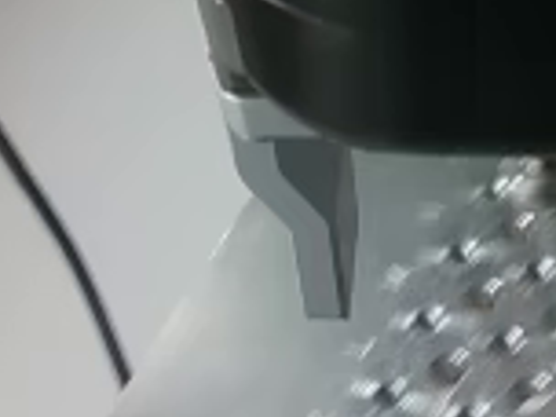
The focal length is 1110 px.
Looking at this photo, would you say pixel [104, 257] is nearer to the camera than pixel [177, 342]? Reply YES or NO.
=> NO
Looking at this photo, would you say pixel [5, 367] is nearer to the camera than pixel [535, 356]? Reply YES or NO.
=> NO
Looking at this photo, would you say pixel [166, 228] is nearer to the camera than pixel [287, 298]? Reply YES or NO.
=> NO
